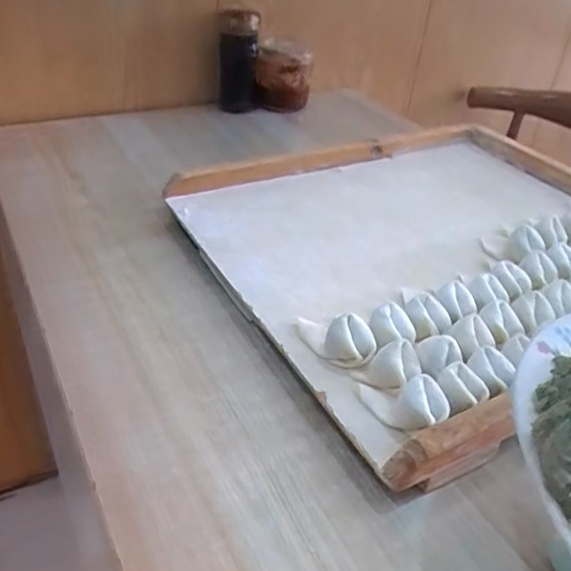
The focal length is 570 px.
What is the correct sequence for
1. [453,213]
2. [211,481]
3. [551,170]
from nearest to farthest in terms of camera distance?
[211,481], [453,213], [551,170]

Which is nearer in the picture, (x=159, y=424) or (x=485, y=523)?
(x=485, y=523)

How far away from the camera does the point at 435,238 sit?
55.7cm

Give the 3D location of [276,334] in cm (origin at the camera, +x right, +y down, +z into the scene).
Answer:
(-0.7, 3.7, 42.7)

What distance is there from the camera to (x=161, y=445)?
1.185 feet

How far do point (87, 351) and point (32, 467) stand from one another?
28.71 inches

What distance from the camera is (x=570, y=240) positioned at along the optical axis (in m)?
0.53

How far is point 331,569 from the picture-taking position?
0.31 meters

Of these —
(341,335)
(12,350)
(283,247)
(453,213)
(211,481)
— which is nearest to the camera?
(211,481)

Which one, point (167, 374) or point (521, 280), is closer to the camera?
point (167, 374)

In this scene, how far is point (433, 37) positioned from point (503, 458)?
86.1 centimetres

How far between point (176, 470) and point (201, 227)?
251 mm

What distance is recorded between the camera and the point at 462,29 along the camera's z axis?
104.0 centimetres

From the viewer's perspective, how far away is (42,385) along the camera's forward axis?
37.6 centimetres

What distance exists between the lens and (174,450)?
0.36m

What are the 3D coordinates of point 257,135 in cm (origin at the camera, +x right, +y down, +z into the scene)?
(-4.1, -21.9, 83.1)

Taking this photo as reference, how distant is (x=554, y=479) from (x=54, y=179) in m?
0.54

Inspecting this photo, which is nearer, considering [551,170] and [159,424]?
[159,424]

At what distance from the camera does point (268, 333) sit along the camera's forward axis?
1.408 feet

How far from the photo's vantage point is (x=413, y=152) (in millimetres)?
707

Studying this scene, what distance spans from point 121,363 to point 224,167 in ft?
0.82

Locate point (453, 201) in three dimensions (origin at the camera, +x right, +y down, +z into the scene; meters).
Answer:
(0.181, -0.091, 0.613)

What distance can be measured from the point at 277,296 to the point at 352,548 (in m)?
0.20
